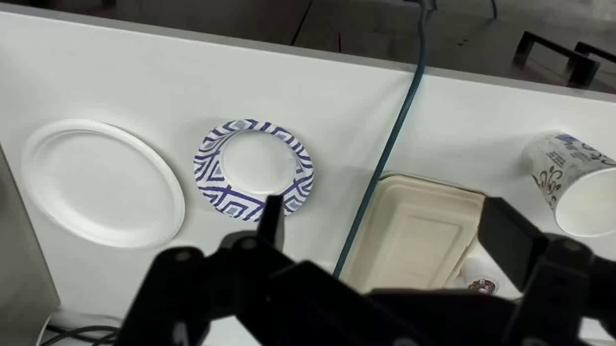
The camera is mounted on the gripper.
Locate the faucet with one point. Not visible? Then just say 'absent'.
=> absent
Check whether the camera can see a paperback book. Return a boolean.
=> false
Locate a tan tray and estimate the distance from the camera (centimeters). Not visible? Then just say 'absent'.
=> (419,230), 45.5 centimetres
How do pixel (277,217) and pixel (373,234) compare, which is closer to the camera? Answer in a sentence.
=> Pixel (277,217) is closer.
